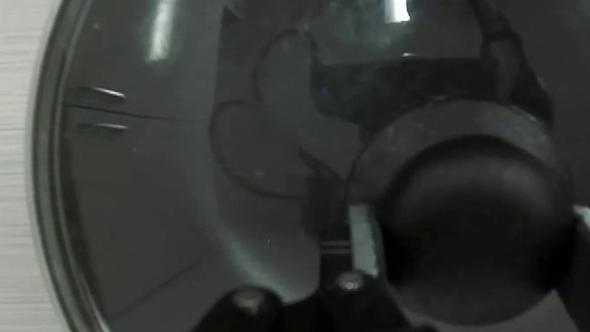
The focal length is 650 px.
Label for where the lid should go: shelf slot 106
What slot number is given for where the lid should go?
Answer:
The lid should go in shelf slot 106.
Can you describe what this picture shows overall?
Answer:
A close view shows a shiny, dark, round glass lid with a black knob on it. Gripper fingers are on either side of the knob, and the glass reflects lights and dark shapes with cables. A strip of pale surface is visible along the left side.
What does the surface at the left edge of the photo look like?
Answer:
Pale grey with fine streaks
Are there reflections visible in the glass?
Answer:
Yes, lights and dark shapes are reflected in the glass.
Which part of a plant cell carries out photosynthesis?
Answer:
Photosynthesis takes place in the chloroplasts.
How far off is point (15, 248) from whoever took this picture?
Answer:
Looks like 34.5 cm.
